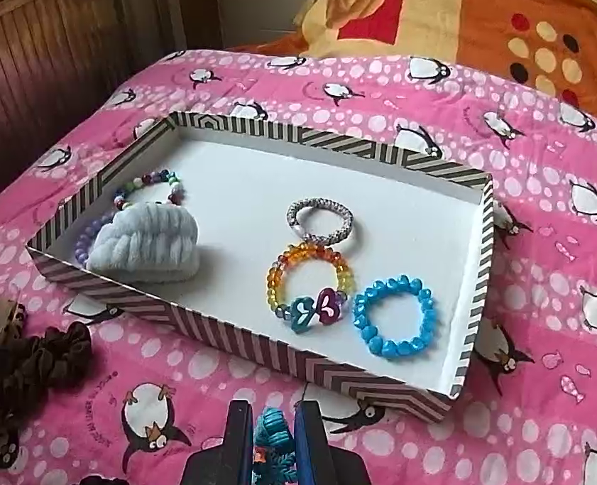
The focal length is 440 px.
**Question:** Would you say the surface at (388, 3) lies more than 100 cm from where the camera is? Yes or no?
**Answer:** No.

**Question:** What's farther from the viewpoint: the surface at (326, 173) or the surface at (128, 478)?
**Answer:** As for the surface at (326, 173) and the surface at (128, 478), the farther away is the surface at (326, 173).

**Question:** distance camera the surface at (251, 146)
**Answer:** In this image, the depth of the surface at (251, 146) is roughly 43.9 cm.

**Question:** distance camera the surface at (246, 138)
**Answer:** The range from the camera to the surface at (246, 138) is 43.6 cm.

